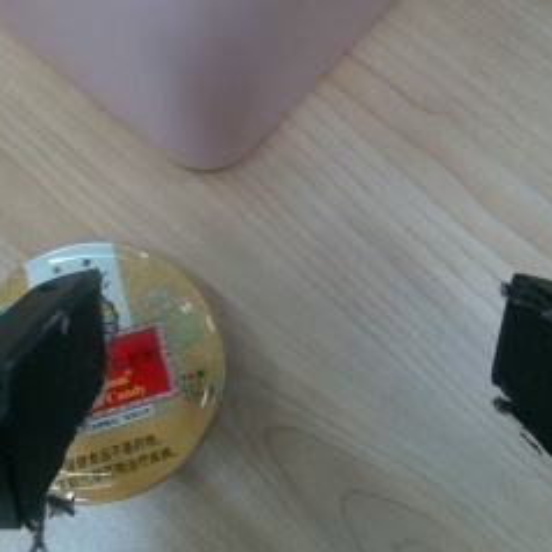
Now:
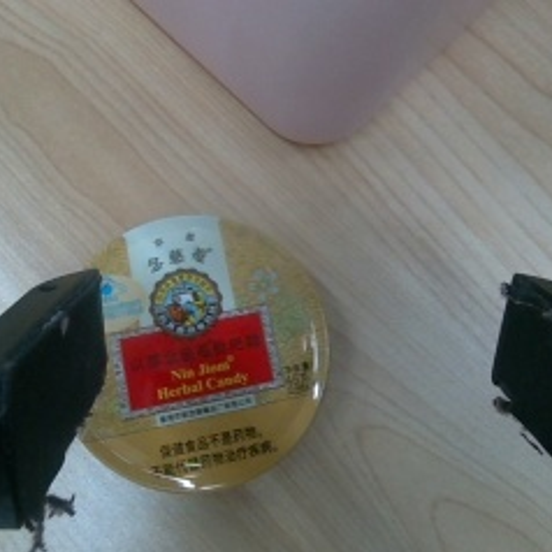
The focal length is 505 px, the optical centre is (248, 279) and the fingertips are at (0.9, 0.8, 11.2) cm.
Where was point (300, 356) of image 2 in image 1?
[194, 365]
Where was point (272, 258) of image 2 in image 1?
[164, 277]
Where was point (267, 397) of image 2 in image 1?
[165, 406]
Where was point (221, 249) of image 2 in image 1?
[116, 271]
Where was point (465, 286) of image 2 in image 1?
[360, 289]
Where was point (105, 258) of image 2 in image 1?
[6, 289]
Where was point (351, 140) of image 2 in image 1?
[246, 162]
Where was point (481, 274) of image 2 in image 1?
[374, 277]
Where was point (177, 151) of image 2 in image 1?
[82, 185]
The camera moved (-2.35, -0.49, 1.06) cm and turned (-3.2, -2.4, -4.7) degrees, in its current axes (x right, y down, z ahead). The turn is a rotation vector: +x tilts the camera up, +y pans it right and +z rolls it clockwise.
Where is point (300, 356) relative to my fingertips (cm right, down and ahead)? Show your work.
Match in image 1: (194, 365)
Lens distortion: small
With the camera's turn undone = (194, 365) rotated by (3.2, 2.4, 4.7) degrees = (210, 332)
Parallax in x = 210 − 300 = -90 px
Pixels from centre = 210 − 248 = -38 px
Depth = (focal length × move right − pixels from centre × move ahead) ÷ parallax = (505 × (-2.35) − (-38) × 1.06) ÷ (-90) = (-1186.75 − (-40.28)) ÷ (-90) = -1146.47 ÷ (-90) = 12.7 cm
Right of the camera = (x − centre x) × depth ÷ focal length = (300 − 248) × 12.7 ÷ 505 = 1.3 cm
Down from the camera = (y − centre y) × depth ÷ focal length = (356 − 279) × 12.7 ÷ 505 = 1.9 cm
From the fingertips = (right, down, depth) − fingertips = (1.3, 1.9, 12.7) − (0.9, 0.8, 11.2) = (0.4, 1.1, 1.5) cm
Between the fingers? maybe
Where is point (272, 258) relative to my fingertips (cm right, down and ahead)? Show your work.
Match in image 1: (164, 277)
Lens distortion: small
With the camera's turn undone = (164, 277) rotated by (3.2, 2.4, 4.7) degrees = (187, 243)
Parallax in x = 187 − 272 = -85 px
Pixels from centre = 187 − 248 = -61 px
Depth = (focal length × move right − pixels from centre × move ahead) ÷ parallax = (505 × (-2.35) − (-61) × 1.06) ÷ (-85) = (-1186.75 − (-64.66)) ÷ (-85) = -1122.09 ÷ (-85) = 13.2 cm
Right of the camera = (x − centre x) × depth ÷ focal length = (272 − 248) × 13.2 ÷ 505 = 0.6 cm
Down from the camera = (y − centre y) × depth ÷ focal length = (258 − 279) × 13.2 ÷ 505 = -0.5 cm
From the fingertips = (right, down, depth) − fingertips = (0.6, -0.5, 13.2) − (0.9, 0.8, 11.2) = (-0.3, -1.3, 2.0) cm
Between the fingers? no
